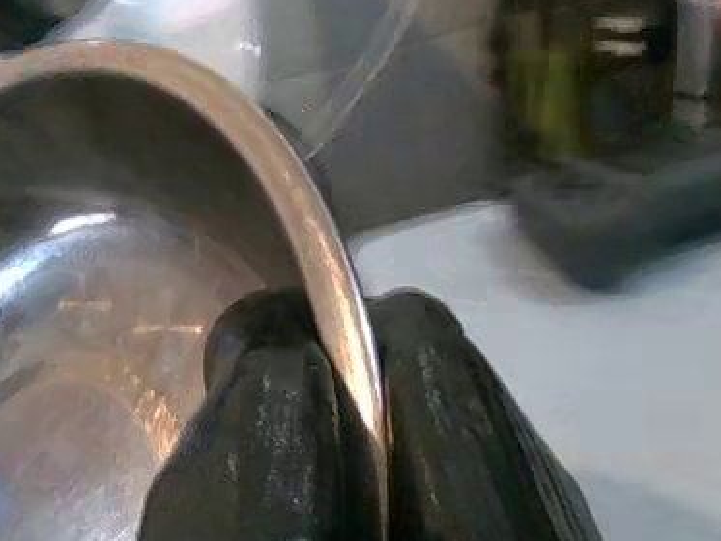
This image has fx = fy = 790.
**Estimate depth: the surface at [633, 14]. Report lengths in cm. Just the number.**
46.8

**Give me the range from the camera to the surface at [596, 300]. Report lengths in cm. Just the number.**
31.1

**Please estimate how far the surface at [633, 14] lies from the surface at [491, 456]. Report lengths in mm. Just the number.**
455

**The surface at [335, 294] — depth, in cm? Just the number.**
8.1

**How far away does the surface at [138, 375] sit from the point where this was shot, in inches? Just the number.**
5.6

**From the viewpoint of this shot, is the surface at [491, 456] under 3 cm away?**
No.

